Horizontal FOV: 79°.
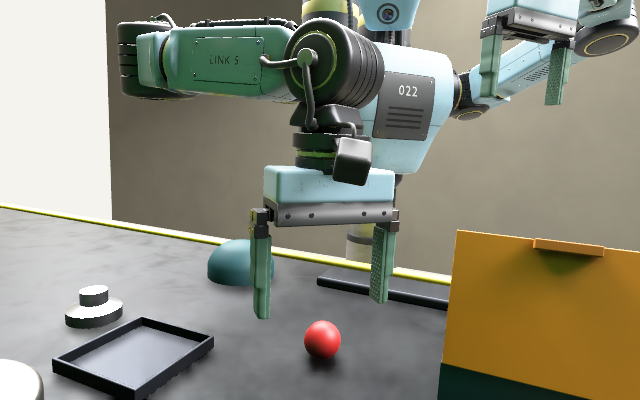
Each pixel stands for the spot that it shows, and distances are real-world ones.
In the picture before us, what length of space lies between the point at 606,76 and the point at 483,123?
2.650 ft

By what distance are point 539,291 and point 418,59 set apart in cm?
64.0

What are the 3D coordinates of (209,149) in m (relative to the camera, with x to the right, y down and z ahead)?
(-1.125, -0.514, 3.955)

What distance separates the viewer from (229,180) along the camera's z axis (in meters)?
3.90

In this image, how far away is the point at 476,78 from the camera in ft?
2.95

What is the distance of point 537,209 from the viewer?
2.88 meters

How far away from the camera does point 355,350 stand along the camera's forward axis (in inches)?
15.49

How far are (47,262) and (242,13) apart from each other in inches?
139.68

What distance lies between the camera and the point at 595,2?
57.7cm

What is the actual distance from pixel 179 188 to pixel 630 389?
426.8 cm

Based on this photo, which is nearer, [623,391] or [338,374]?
[623,391]

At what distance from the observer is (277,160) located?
3.67 m

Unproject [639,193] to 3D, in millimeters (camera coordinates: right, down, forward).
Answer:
(2164, -44, 2632)

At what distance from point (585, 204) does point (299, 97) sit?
10.148ft

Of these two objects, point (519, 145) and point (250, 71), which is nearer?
point (250, 71)

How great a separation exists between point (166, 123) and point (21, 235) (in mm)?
3642

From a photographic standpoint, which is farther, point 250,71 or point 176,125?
point 176,125

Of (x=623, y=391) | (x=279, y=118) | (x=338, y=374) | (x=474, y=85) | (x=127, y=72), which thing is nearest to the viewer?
(x=623, y=391)

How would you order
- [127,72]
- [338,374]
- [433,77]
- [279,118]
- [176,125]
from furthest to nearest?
[176,125] → [279,118] → [433,77] → [127,72] → [338,374]

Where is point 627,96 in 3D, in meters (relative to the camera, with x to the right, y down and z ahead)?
(2.054, -0.691, 2.596)

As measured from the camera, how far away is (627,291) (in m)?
0.28

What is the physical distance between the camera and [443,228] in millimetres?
3156

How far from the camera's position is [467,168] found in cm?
303.2
